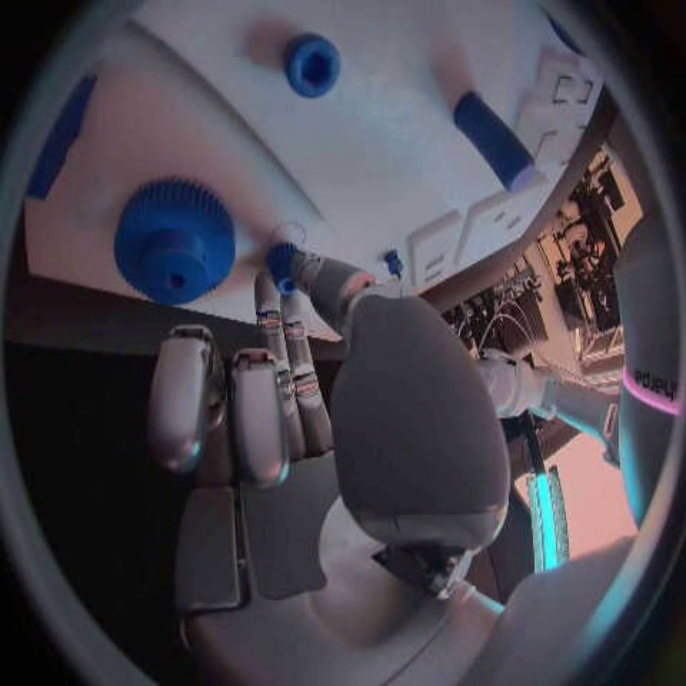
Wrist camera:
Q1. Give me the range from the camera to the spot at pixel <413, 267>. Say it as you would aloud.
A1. Twenty centimetres

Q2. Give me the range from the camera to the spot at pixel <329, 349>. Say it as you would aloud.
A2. Forty centimetres

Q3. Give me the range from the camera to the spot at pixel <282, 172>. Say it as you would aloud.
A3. Seven centimetres

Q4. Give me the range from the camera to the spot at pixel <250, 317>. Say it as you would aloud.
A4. Sixteen centimetres

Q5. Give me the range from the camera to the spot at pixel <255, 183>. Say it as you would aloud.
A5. Seven centimetres

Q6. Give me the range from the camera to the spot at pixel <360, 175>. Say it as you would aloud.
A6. Nine centimetres

